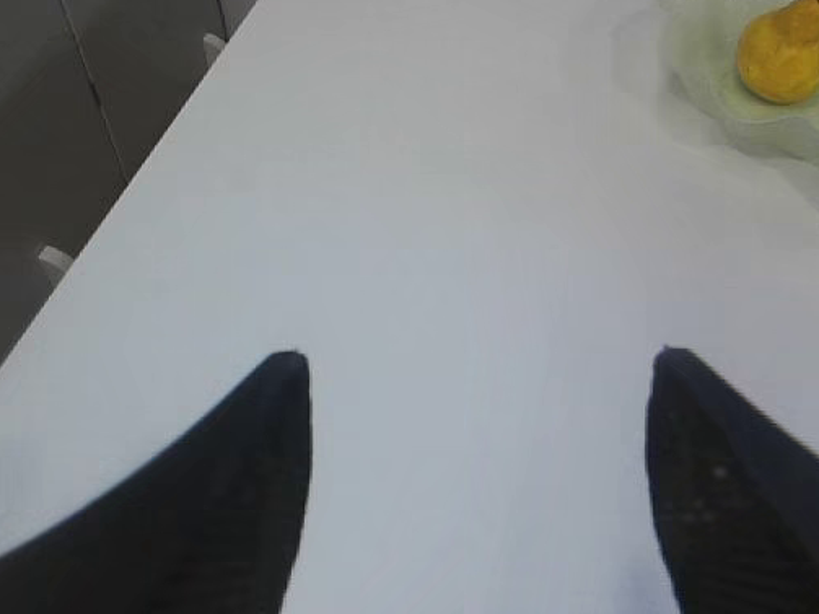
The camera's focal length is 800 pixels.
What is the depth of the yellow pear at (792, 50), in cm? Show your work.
Actual size: about 6.7 cm
Endpoints: (774, 12), (813, 93)
Apparent size = sqrt((813 - 774)^2 + (93 - 12)^2) = 90 px
Distance from the camera = focal length * actual size / apparent size = 800 * 6.7 / 90 = 59.6 cm
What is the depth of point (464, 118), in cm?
58.9
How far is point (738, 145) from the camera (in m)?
0.591
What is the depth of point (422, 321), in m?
0.460
